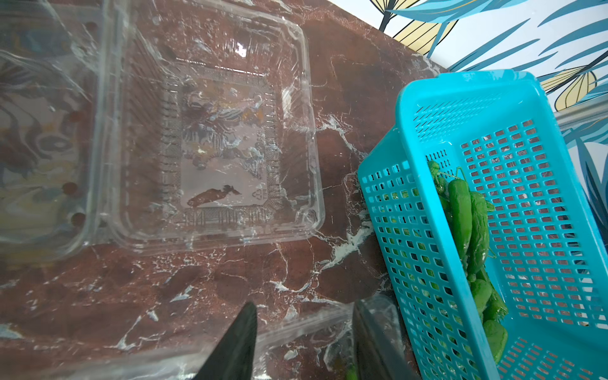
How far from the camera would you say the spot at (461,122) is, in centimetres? Around 29.0 centimetres.
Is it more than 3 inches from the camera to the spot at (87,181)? Yes.
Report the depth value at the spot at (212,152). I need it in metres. Around 0.195 metres.
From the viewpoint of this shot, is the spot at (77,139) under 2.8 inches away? No.
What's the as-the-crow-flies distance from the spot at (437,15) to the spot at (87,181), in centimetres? Around 47.0 centimetres.
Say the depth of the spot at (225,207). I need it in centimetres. Around 19.2 centimetres.
